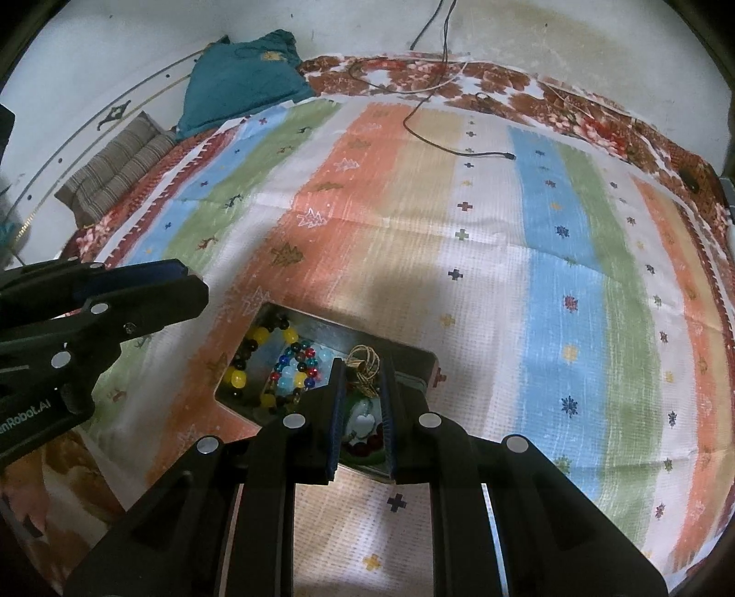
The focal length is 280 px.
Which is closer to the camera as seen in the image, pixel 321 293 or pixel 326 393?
pixel 326 393

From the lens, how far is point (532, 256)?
0.934ft

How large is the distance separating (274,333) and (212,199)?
12.45 inches

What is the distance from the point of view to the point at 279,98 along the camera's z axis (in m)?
0.588

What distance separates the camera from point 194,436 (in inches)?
8.21

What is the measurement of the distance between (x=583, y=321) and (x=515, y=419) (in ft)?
0.463

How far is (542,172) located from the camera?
37.8 centimetres

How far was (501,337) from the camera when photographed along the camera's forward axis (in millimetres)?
246

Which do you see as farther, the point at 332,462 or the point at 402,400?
the point at 402,400

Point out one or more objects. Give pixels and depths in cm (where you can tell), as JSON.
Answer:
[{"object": "multicoloured bead bracelet", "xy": [299, 368]}, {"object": "yellow-and-dark bead bracelet", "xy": [240, 368]}, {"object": "white heart pendant", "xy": [365, 420], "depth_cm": 21.7}, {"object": "shallow metal tray", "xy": [416, 356], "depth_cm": 18.2}, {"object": "striped cushion", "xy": [120, 166]}]

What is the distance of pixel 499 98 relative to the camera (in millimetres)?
534

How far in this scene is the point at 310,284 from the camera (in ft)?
0.962

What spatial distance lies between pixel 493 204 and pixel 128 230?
642 millimetres

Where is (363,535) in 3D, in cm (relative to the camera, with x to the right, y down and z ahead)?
(-0.3, 18.1, 16.3)

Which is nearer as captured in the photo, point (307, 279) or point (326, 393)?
point (326, 393)

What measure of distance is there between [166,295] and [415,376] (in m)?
0.149

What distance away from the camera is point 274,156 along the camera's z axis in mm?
445

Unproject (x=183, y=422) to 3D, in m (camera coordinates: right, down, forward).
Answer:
(-0.178, 0.118, 0.214)
